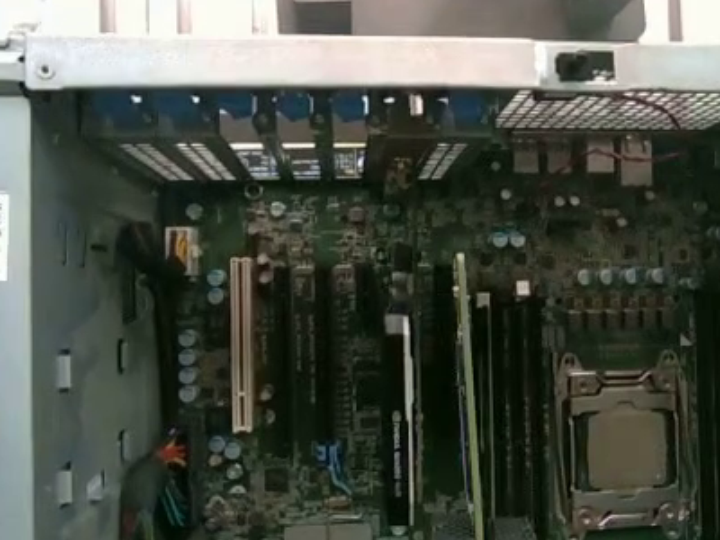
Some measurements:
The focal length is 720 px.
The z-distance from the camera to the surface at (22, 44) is 0.226 m.
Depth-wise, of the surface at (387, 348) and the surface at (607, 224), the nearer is the surface at (387, 348).
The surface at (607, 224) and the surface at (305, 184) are 0.163 m apart.
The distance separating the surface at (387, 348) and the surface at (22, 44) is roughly 0.171 m.
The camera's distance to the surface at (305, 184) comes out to 0.375 m.
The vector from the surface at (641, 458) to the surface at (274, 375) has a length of 0.197 m.
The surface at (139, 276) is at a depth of 0.325 m.
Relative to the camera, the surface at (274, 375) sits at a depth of 0.368 m.
